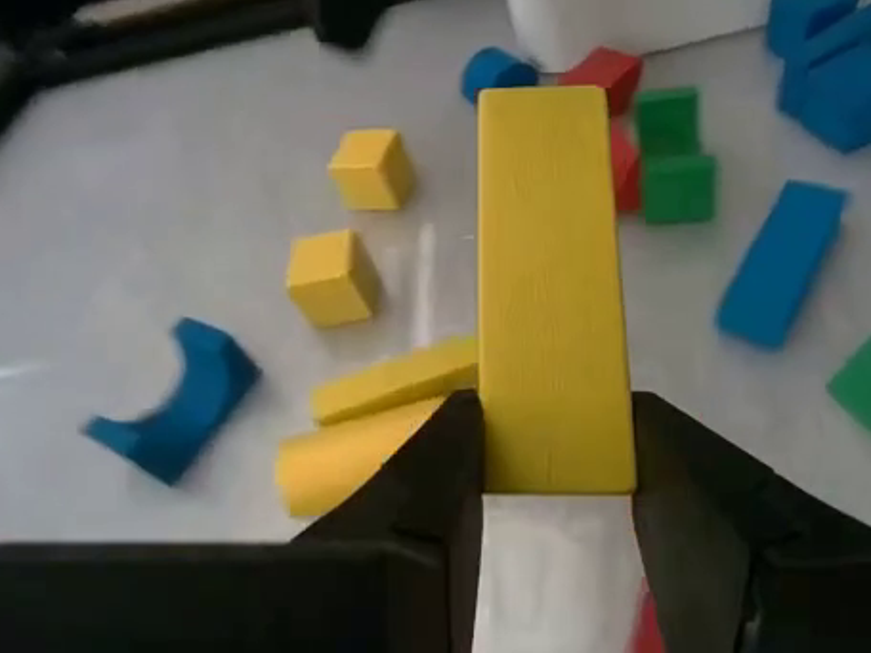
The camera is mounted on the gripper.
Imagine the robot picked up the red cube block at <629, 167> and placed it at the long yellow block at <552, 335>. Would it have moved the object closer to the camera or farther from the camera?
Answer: closer
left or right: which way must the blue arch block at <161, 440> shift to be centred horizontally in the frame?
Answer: right
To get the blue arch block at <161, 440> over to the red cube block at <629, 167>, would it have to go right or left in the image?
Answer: right
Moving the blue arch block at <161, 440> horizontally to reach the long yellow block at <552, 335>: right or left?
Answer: right
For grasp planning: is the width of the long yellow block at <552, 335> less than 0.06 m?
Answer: yes
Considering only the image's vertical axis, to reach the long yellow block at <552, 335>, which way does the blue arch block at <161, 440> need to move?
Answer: up
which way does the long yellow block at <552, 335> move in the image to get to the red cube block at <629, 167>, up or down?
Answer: up
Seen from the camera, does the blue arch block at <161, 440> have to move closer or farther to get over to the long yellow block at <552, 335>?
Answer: closer
